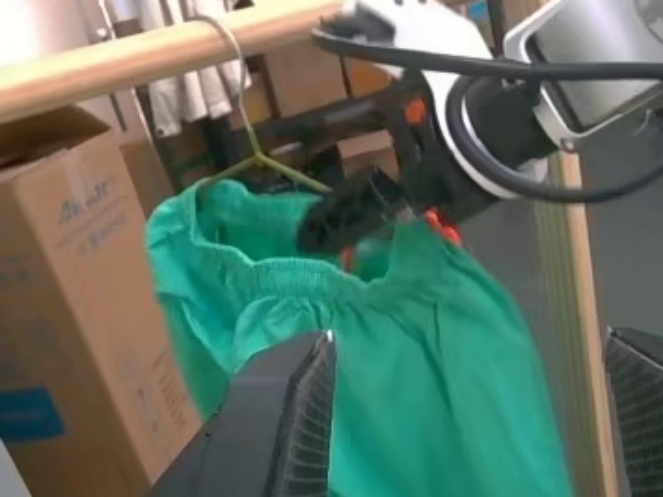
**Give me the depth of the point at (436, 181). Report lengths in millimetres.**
The depth is 327mm.

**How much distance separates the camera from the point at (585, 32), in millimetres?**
Approximately 288mm.

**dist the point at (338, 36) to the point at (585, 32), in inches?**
Just about 4.0in.

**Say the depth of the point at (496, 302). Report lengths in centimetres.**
Looks like 38.8cm.

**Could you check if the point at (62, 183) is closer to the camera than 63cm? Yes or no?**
no

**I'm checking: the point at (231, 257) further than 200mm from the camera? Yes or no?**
yes

